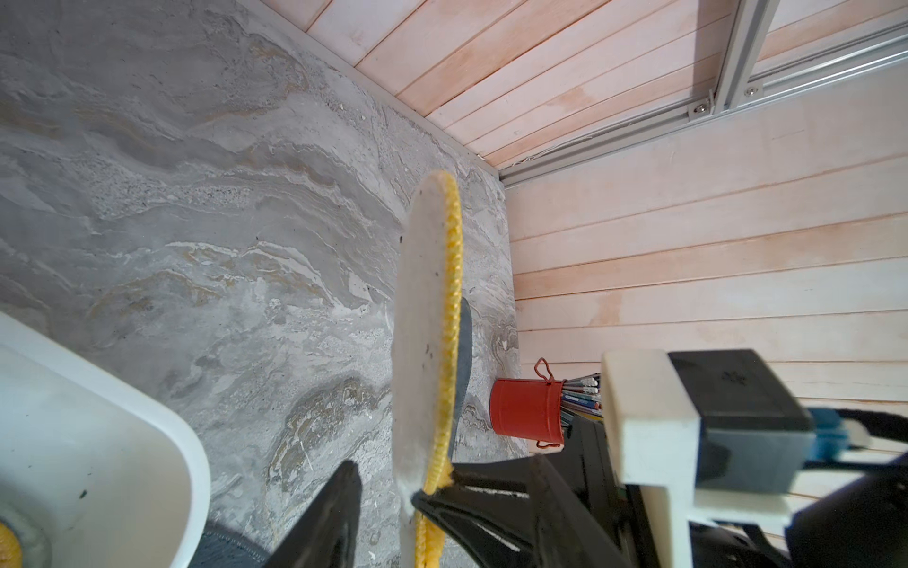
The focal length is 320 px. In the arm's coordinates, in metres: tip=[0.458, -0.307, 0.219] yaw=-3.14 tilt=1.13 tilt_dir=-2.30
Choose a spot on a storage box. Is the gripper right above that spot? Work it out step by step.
Storage box: pixel (147, 443)
Going straight down, the gripper lands at: (196, 424)
Gap right in the image ≈ -0.034 m
Gap up in the image ≈ -0.002 m
Image right, in the arm's axes = (cos(yaw), sin(yaw)) = (cos(-3.14), sin(-3.14)) = (-1.000, -0.002)
Image up, in the arm's axes = (-sin(yaw), cos(yaw)) = (0.002, -1.000)
Move = gap right × image right + gap up × image up = -0.034 × (-1.000, -0.002) + (-0.002) × (0.002, -1.000) = (0.034, 0.002) m
Target = tip + move = (0.458, -0.307) + (0.034, 0.002) = (0.492, -0.305) m
Distance to move = √(0.034² + 0.002²) = 0.034 m
Lined up (within 0.02 m)? 0.034 ≥ 0.02, so no
